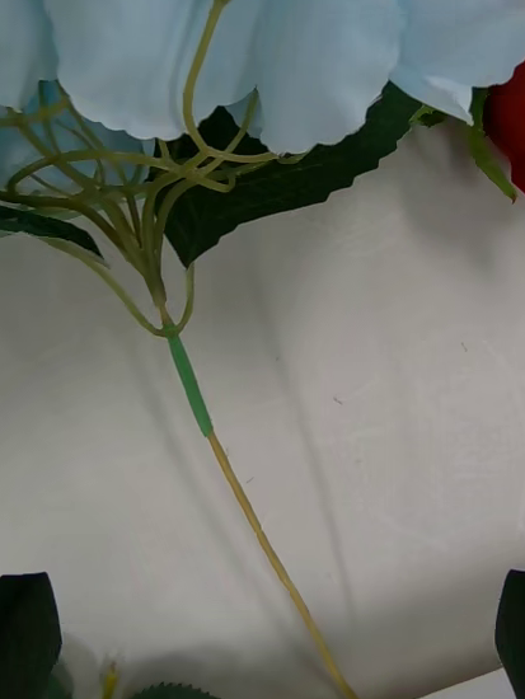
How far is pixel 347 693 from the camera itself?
7.67 inches

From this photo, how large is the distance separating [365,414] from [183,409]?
66 mm

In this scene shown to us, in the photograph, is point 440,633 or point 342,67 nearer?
point 342,67

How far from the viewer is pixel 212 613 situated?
7.48 inches

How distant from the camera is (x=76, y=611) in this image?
0.618 ft

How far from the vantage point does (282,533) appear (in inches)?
7.36

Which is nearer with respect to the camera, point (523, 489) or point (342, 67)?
point (342, 67)

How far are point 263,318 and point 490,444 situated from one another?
0.096 m

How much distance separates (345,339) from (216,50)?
0.112 metres

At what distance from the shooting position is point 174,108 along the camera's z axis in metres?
0.093

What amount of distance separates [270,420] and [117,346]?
0.199 feet

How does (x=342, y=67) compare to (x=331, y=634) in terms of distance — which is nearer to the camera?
(x=342, y=67)

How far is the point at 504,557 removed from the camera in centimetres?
19.0

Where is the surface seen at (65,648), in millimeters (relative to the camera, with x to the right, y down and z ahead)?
(-74, 113, 189)

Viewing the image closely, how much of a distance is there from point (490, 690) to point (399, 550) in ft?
0.171

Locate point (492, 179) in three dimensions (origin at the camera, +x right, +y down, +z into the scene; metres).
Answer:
(0.079, -0.058, 0.169)

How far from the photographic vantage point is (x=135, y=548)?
0.186m

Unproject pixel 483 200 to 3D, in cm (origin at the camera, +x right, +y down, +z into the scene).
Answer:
(7.9, -5.3, 17.5)

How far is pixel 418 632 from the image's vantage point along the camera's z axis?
0.633 feet

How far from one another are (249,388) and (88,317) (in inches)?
2.46

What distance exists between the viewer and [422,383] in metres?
0.182
